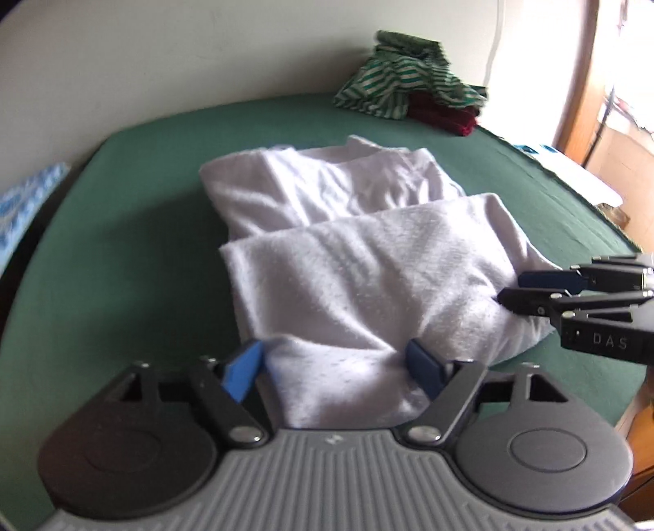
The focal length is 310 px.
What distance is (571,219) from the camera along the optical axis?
1.047ft

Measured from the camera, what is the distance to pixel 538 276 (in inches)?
6.78

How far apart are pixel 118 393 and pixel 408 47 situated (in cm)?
77.2

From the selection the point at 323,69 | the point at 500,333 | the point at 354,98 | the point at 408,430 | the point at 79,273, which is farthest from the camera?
the point at 323,69

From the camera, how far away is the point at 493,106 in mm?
881

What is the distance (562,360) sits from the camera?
0.554 feet

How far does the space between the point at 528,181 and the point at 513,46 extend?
2.751ft

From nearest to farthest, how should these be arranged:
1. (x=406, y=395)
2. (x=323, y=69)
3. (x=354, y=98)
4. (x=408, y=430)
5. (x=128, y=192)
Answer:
(x=408, y=430) < (x=406, y=395) < (x=128, y=192) < (x=354, y=98) < (x=323, y=69)

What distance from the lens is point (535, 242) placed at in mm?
267

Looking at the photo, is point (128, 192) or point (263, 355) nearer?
point (263, 355)

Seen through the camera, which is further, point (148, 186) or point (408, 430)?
point (148, 186)

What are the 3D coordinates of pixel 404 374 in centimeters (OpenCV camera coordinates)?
(3.1, 4.7, 13.0)

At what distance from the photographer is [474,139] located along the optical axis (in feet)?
1.626

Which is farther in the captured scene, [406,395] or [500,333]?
[500,333]

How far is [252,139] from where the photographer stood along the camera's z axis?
411 millimetres

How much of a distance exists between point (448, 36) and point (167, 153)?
32.86 inches

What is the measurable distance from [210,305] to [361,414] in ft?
0.385

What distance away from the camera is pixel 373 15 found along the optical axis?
1.855 feet

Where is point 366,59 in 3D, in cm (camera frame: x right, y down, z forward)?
(8.0, -55.0, 64.6)

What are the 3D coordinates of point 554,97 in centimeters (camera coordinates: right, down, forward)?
(100.5, -79.9, 94.8)

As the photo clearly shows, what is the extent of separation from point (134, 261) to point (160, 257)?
25mm

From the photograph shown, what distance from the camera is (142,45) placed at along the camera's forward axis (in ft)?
1.382
